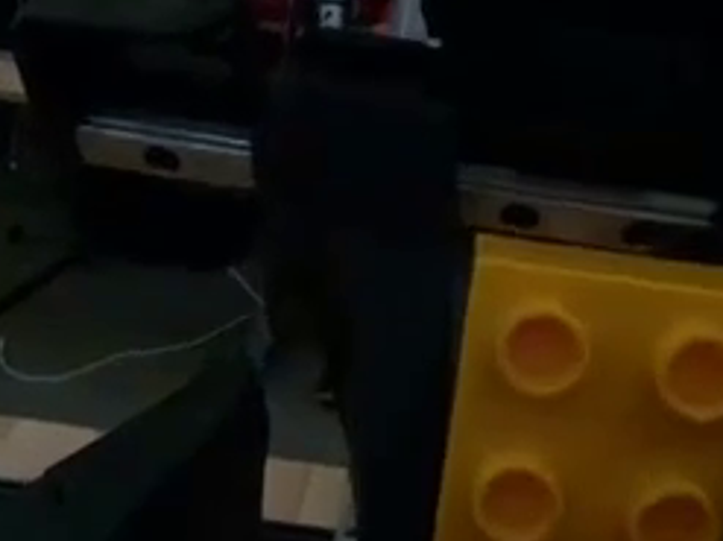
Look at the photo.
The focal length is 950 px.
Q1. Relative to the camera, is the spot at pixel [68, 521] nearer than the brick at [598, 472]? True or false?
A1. True

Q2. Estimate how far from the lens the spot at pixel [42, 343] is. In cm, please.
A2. 275.9 cm

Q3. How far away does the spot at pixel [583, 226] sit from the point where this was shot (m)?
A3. 0.152 m

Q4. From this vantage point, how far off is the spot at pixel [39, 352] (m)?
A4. 2.715 m

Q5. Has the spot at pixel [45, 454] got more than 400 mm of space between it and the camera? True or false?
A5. True

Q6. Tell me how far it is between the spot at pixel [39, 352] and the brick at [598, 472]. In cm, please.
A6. 278.6 cm

